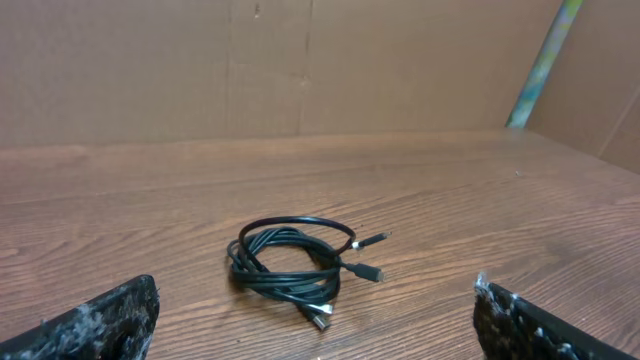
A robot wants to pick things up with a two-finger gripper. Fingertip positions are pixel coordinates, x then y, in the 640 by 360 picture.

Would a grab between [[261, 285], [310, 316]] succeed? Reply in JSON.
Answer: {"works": false, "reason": "too_narrow"}

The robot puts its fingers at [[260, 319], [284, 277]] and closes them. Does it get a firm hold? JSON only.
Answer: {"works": true}

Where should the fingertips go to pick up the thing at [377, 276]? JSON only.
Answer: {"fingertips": [[302, 252], [313, 228]]}

